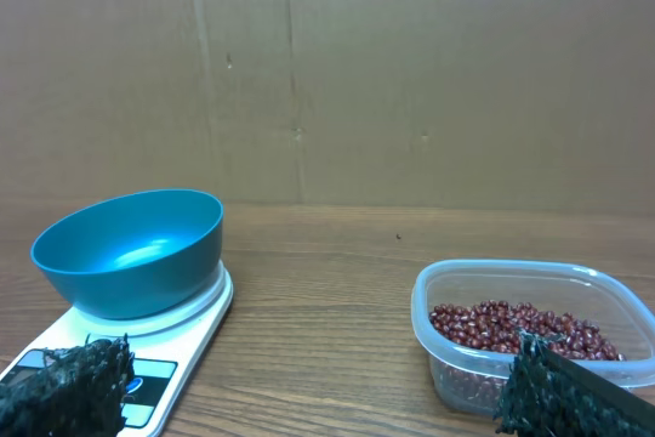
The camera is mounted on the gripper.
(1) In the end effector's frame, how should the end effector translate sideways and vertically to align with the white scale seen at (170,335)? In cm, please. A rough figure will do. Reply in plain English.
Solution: The sideways and vertical offset from the gripper's axis to the white scale seen at (170,335) is 14 centimetres to the left and 17 centimetres down.
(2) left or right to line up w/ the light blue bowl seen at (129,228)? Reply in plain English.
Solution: Confirmed: left.
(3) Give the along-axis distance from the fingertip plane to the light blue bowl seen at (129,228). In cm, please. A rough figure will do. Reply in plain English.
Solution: Estimated 32 centimetres.
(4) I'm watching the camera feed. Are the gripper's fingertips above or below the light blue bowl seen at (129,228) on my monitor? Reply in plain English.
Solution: In the image, the gripper's fingertips are below the light blue bowl seen at (129,228).
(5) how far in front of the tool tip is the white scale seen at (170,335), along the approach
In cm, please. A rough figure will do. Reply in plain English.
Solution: Roughly 20 centimetres.
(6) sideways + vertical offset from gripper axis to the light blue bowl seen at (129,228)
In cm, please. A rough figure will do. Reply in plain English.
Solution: You'd move 22 centimetres to the left and 12 centimetres down.
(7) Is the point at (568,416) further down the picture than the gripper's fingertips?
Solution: Yes.
